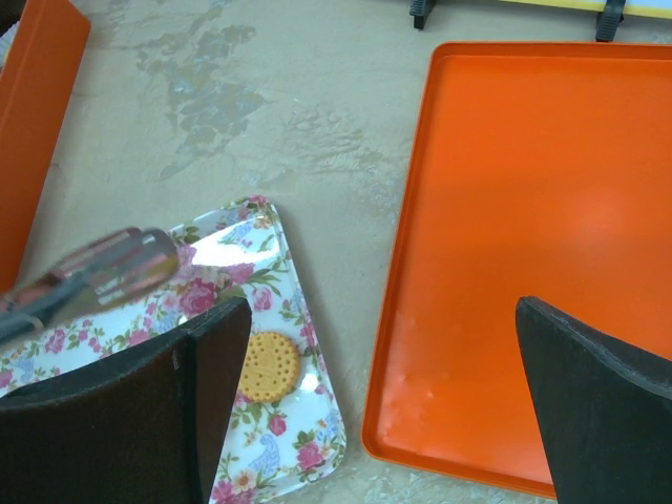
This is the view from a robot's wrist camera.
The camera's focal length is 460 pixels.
Q: Which direction of camera yaw, left or right, would bring the orange tray @ 559,214 closer to the middle of the image?
A: right
Q: If I push the orange tray @ 559,214 from its right side, will it move away from the centre or toward the centre of the photo?
A: toward the centre
